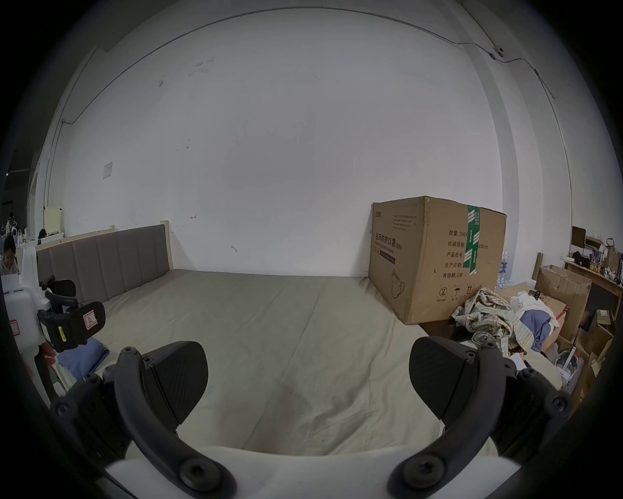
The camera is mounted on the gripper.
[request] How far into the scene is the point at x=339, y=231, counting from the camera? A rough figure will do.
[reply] Roughly 117 centimetres.
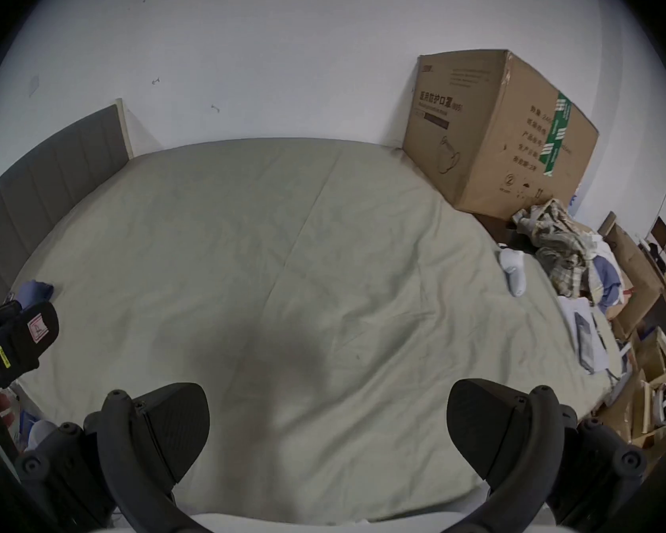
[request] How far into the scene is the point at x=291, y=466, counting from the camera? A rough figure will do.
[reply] Roughly 17 centimetres.
